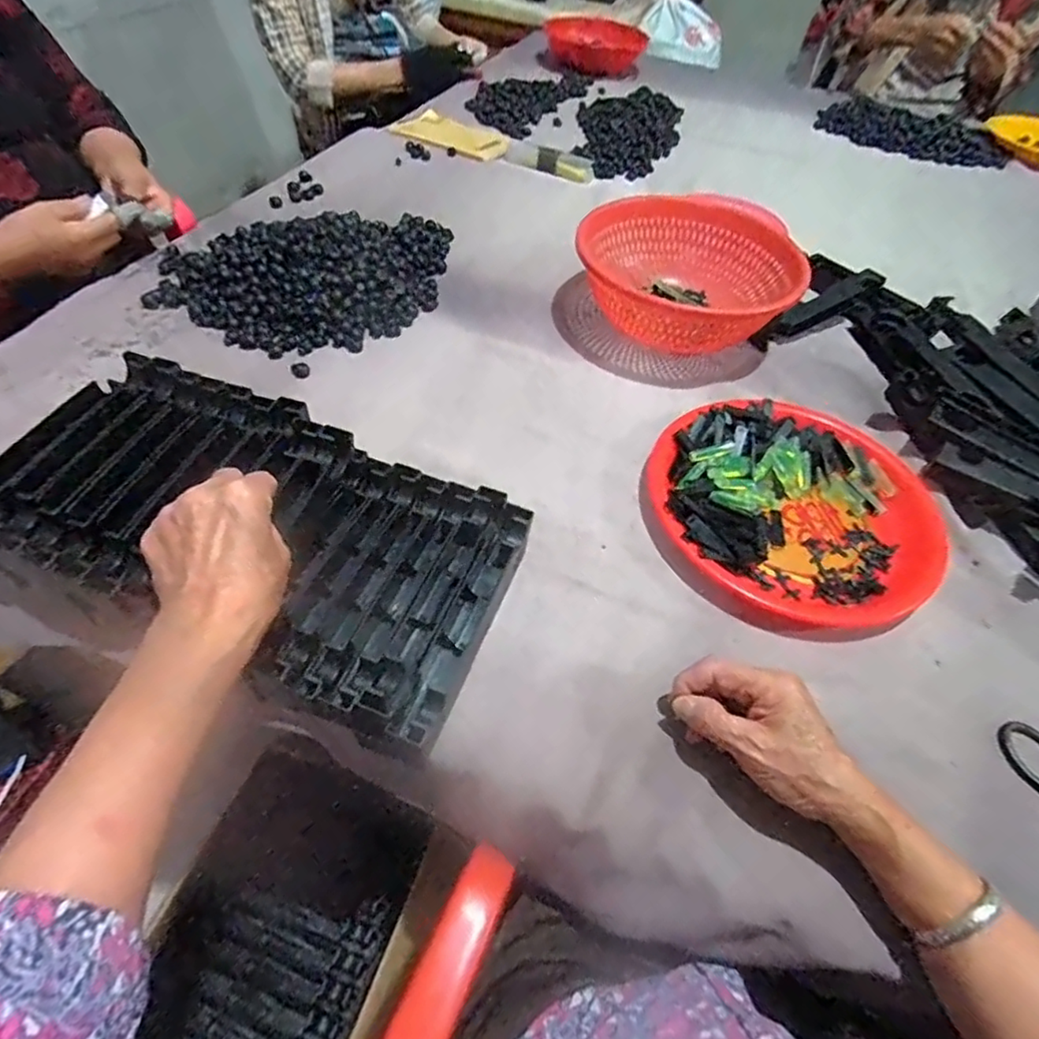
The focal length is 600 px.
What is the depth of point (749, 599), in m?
0.538
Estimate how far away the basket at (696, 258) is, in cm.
72.0
